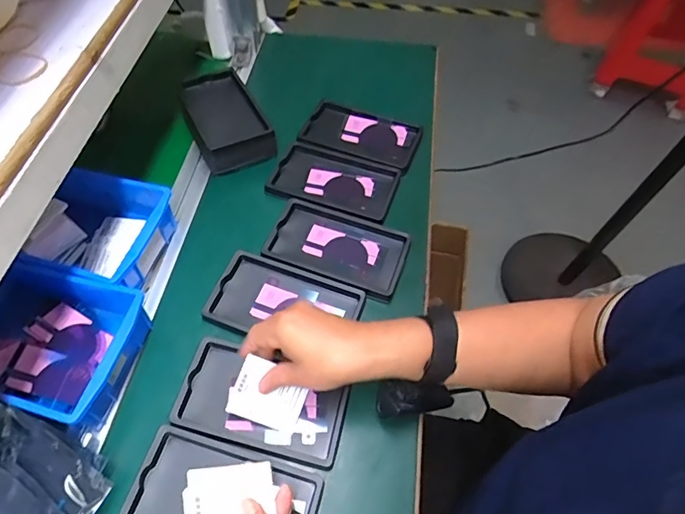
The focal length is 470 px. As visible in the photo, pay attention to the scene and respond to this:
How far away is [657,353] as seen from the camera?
0.278 meters

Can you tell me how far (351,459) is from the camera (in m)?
0.438

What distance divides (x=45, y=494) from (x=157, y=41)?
2.181 feet

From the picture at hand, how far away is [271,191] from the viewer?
1.974 feet

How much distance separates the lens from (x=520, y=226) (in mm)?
1348

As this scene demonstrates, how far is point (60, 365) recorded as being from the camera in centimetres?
44.5

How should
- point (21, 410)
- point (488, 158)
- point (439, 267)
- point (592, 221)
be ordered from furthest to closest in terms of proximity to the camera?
point (488, 158) > point (592, 221) > point (439, 267) > point (21, 410)

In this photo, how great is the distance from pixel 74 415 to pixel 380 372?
265 mm

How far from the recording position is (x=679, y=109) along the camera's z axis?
1594 mm

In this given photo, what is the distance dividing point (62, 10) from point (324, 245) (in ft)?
1.175

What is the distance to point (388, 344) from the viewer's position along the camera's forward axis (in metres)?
0.396

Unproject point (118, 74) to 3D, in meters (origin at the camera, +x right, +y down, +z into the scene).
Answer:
(-0.216, -0.176, 0.440)

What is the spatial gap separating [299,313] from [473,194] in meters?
0.899

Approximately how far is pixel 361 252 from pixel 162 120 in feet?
1.578

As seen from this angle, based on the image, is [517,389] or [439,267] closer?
[517,389]

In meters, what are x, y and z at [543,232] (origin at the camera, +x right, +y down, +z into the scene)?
(0.573, -0.071, 1.389)

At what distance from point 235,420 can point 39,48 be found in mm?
380

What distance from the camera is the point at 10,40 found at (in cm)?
39.7

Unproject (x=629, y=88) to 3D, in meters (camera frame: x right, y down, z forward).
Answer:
(1.057, -0.622, 1.812)

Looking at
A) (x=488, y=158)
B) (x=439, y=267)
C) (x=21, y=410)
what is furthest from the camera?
(x=488, y=158)

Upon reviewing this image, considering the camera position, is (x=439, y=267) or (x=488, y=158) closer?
(x=439, y=267)

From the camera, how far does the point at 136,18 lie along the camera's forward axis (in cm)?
46.1
